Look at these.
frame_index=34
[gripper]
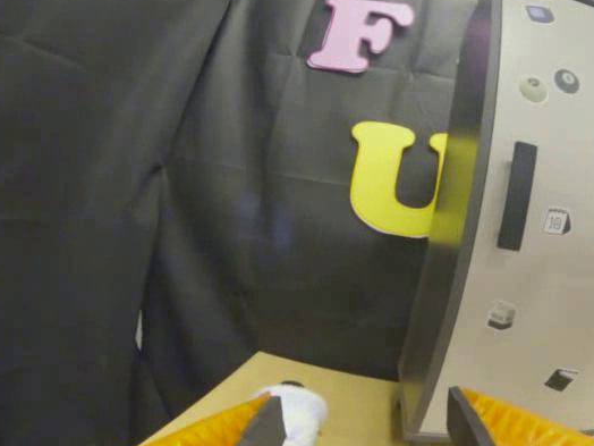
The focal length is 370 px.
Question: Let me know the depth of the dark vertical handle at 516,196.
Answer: 41.1 cm

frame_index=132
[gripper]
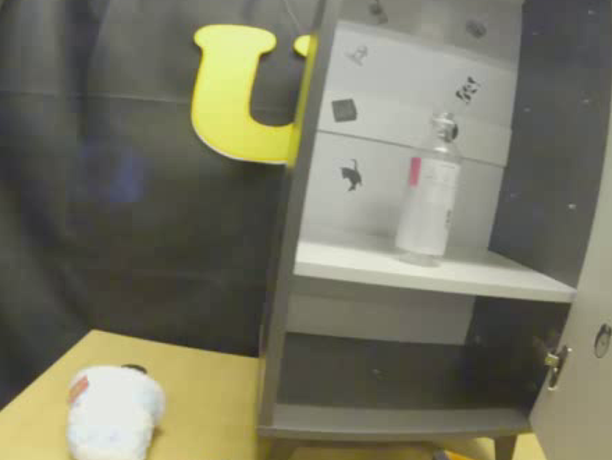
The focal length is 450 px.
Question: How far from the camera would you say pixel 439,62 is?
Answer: 72.2 cm

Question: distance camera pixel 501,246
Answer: 72.1 cm

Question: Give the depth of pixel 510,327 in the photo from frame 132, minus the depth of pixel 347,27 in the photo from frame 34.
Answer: -41.1 cm

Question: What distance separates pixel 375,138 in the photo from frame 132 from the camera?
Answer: 73.8 cm

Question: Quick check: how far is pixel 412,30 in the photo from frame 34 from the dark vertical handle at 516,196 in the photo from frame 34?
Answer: 91.8 cm

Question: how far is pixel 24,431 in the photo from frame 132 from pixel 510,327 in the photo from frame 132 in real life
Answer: 79.2 cm

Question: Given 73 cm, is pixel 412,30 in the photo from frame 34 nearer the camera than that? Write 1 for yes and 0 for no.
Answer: 0

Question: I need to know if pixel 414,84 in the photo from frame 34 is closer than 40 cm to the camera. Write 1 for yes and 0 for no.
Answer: 0

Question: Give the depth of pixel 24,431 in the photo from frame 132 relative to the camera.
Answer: 52.0 cm

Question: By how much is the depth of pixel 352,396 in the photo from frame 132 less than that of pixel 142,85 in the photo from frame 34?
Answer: 36.3 cm

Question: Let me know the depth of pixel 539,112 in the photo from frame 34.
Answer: 40.1 cm

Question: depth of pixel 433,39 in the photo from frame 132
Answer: 71.4 cm

